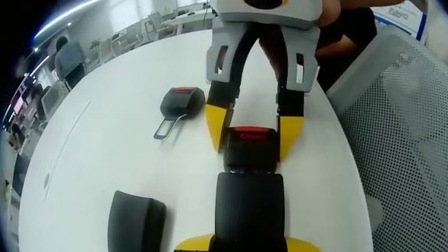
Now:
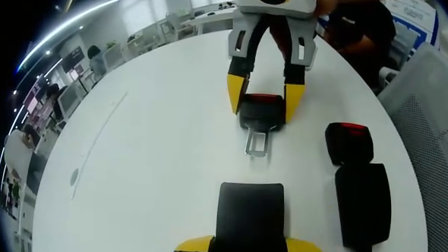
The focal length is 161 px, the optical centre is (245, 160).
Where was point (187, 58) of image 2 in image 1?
[142, 65]
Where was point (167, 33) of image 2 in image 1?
[150, 32]
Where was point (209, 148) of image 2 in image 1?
[124, 155]
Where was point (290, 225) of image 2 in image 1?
[168, 231]
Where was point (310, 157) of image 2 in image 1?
[203, 164]
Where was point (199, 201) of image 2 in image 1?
[111, 201]
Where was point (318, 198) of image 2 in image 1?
[200, 208]
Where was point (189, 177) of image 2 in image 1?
[108, 181]
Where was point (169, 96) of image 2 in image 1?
[114, 105]
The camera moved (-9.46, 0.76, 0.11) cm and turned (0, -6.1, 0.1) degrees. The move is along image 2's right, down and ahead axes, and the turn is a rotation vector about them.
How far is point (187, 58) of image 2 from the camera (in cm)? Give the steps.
Same point in image 1: (142, 65)
Lens distortion: too large to triangulate
Depth by eye ≈ 33.8 cm
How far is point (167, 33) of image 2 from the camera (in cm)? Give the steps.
Same point in image 1: (150, 32)
Lens distortion: too large to triangulate
Depth by eye ≈ 216.0 cm
